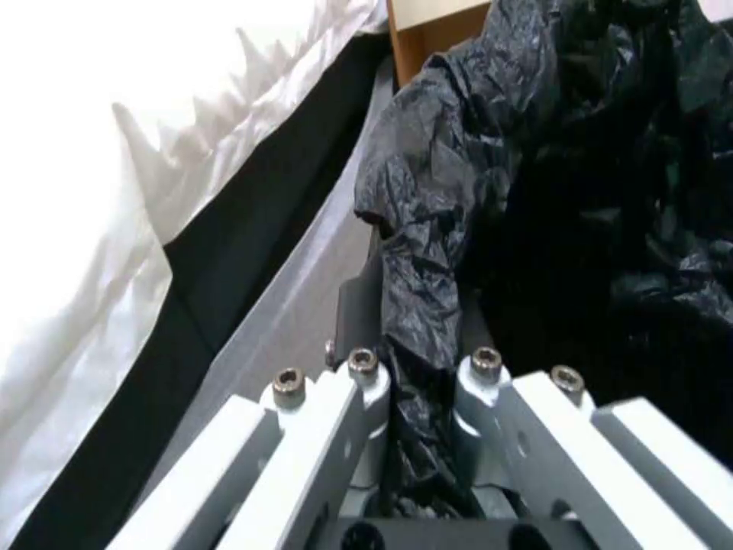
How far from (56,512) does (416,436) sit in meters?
0.306

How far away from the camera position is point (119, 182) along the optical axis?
251 millimetres

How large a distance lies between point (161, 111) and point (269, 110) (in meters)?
0.189

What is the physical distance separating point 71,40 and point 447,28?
80.0 centimetres

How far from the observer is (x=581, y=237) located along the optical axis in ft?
0.607

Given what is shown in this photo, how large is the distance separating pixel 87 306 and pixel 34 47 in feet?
0.387

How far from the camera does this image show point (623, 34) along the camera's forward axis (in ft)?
0.488

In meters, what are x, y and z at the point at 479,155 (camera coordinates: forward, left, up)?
(0.139, -0.042, 0.034)

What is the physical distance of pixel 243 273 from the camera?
0.468 m

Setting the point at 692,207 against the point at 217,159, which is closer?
the point at 692,207

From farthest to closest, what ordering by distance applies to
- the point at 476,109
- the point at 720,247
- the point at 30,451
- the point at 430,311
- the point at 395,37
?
1. the point at 395,37
2. the point at 30,451
3. the point at 720,247
4. the point at 476,109
5. the point at 430,311

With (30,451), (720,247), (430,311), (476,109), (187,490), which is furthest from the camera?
(30,451)

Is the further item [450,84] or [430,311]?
[450,84]

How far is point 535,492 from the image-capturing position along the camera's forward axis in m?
0.081

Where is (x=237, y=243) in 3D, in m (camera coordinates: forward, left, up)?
(0.453, 0.156, 0.029)

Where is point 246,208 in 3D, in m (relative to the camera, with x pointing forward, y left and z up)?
(0.464, 0.148, 0.062)

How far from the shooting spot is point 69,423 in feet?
0.800

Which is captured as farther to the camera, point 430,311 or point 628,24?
point 628,24

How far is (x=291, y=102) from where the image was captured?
0.513 metres

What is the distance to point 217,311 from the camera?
17.07 inches

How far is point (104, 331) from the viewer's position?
9.98 inches

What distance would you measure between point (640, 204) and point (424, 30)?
80.4 centimetres

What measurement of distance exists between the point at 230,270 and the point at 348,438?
0.394m
